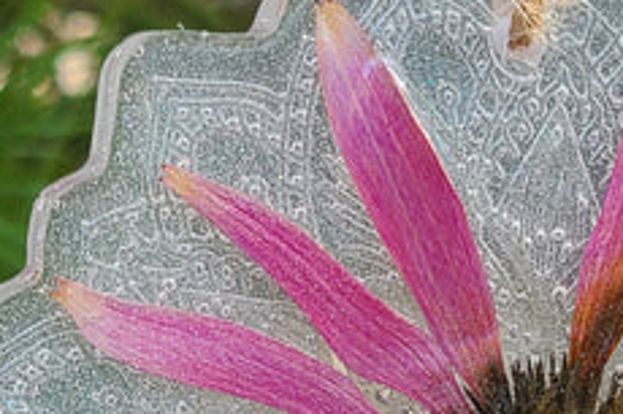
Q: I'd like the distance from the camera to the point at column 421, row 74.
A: 23.6 cm
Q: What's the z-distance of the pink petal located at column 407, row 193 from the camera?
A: 23.1 cm
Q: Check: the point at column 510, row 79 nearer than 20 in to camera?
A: yes
